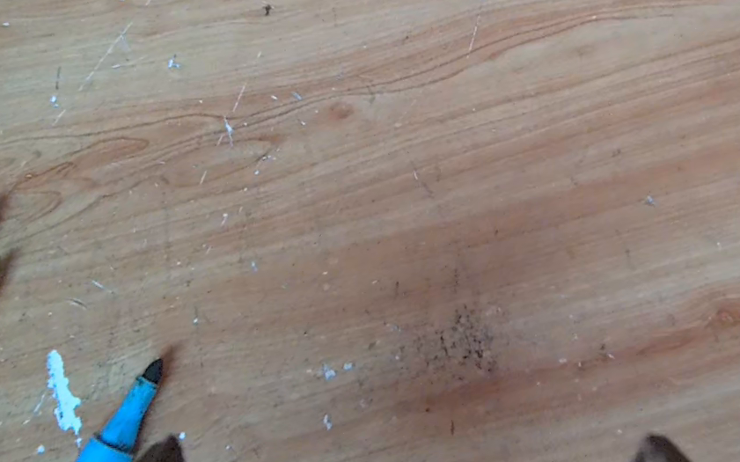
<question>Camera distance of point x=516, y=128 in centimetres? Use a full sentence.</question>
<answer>From the look of it, point x=516, y=128 is 23.3 centimetres from the camera.</answer>
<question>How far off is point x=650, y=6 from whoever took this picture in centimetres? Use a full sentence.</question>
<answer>From the viewpoint of this photo, point x=650, y=6 is 24.5 centimetres away.</answer>
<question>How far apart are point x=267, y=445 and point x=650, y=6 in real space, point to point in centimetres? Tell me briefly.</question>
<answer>Point x=267, y=445 and point x=650, y=6 are 22.6 centimetres apart.</answer>
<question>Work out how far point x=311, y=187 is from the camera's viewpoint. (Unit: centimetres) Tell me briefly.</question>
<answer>In camera coordinates, point x=311, y=187 has a depth of 23.5 centimetres.</answer>
